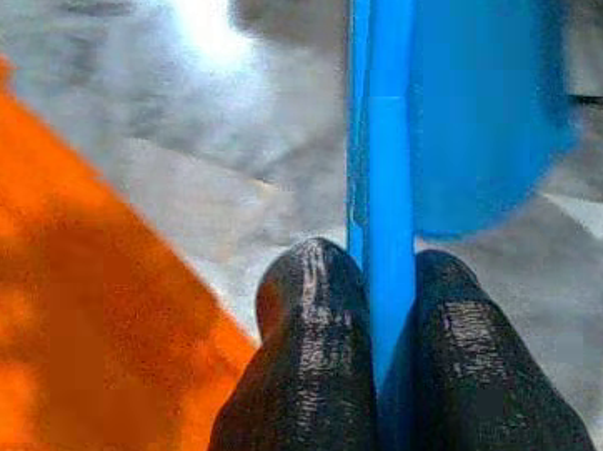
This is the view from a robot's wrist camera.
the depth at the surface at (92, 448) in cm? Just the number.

30.9

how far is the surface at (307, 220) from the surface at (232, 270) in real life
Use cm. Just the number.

16.3

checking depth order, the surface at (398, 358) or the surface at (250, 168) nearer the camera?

surface at (398, 358)

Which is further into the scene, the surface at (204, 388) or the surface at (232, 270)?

surface at (232, 270)

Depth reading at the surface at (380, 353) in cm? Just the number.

7.6

